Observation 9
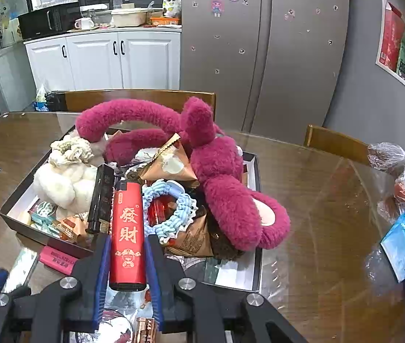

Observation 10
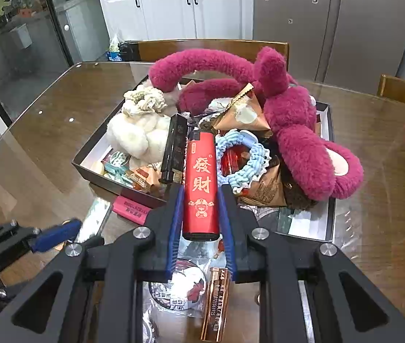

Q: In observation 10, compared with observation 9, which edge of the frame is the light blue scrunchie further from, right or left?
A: Left.
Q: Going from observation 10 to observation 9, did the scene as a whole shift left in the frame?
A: Yes.
